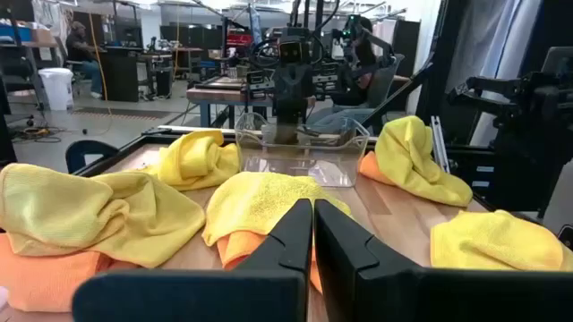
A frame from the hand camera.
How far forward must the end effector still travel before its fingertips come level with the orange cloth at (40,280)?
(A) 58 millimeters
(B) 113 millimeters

B

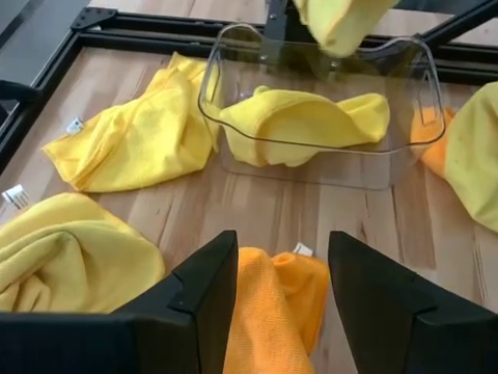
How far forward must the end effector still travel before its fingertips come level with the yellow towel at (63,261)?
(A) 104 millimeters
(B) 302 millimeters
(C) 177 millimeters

C

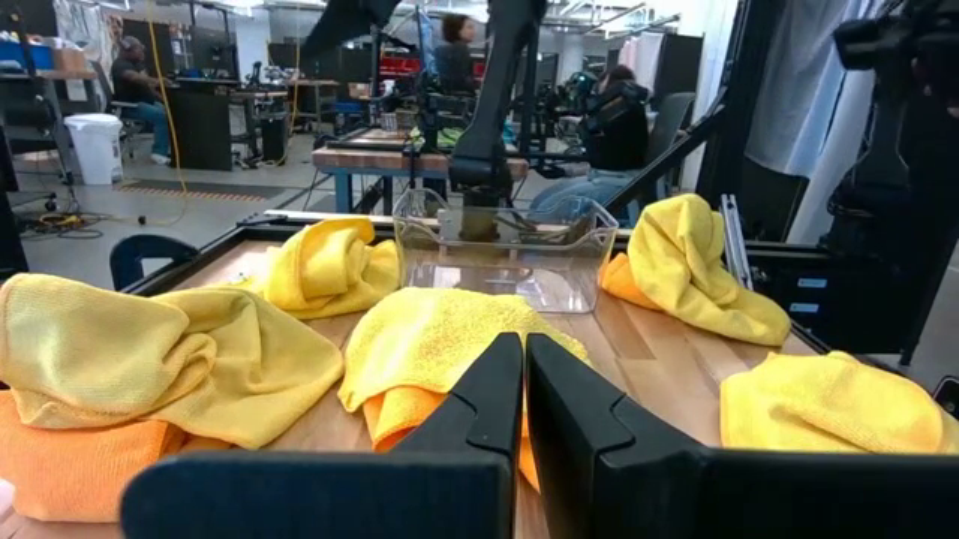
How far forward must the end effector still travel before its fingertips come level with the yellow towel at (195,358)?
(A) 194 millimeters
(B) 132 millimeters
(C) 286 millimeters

A

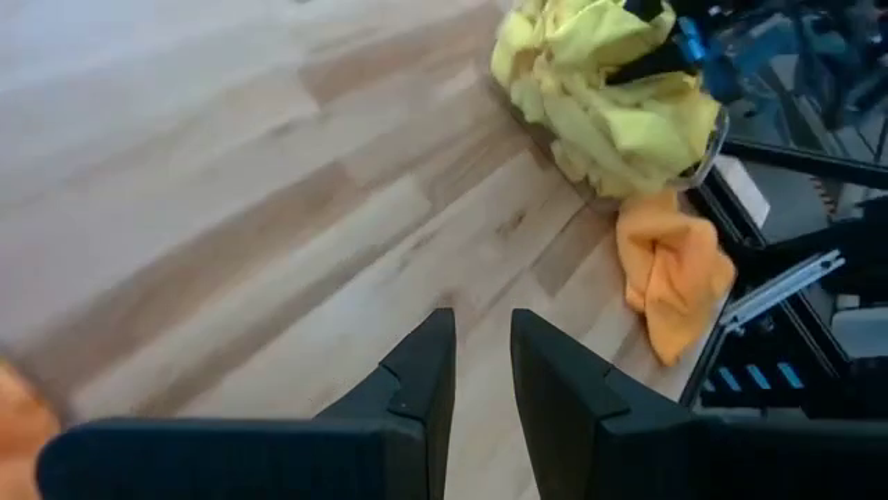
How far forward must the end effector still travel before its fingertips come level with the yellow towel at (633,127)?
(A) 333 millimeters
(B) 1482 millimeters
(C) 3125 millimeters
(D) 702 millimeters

A

